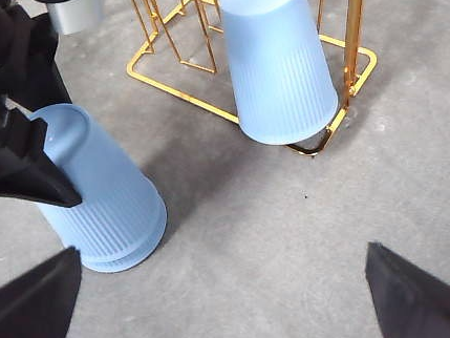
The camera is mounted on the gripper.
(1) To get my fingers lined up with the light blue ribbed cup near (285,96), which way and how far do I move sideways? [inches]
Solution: 1.7 in to the right.
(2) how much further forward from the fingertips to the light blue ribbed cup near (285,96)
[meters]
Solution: 0.218 m.
